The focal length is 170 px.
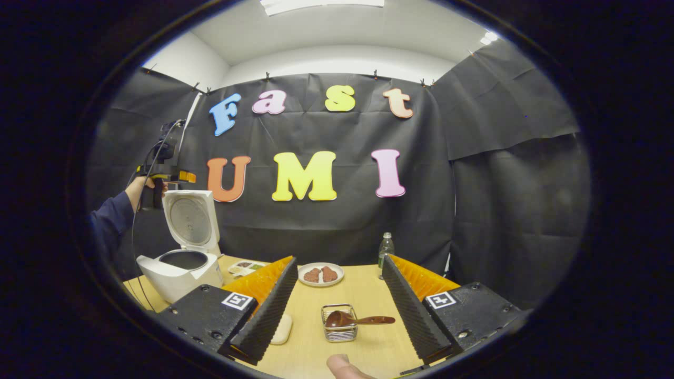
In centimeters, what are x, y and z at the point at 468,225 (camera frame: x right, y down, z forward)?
(76.6, 21.3, 76.1)

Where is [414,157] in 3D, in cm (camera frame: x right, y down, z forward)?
(46.3, -25.1, 93.3)

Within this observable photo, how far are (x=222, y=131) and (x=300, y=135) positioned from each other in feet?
1.83

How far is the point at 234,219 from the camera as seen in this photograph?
844mm

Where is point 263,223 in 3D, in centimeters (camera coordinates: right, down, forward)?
(-41.9, 18.9, 86.6)

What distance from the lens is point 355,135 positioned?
0.95 metres

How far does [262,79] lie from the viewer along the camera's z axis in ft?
2.92

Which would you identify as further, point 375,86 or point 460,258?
point 375,86

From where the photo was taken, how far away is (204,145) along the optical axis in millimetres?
835

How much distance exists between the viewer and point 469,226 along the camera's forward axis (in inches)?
29.42

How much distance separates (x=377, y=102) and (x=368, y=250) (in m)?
1.06

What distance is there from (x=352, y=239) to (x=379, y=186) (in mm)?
361

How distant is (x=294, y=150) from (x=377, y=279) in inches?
33.90

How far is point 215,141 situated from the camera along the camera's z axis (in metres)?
0.86

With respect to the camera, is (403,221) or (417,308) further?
(403,221)

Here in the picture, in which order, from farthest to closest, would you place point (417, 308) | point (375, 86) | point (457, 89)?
point (375, 86) > point (457, 89) > point (417, 308)

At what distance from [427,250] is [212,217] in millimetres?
1145

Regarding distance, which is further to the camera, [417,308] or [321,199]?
[321,199]

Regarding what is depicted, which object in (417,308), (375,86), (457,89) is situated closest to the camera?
(417,308)

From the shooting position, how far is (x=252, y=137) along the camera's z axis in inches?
35.44

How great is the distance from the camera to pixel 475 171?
2.325 feet

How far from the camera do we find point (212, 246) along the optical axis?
1.492 feet

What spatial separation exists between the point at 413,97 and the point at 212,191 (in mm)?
1547
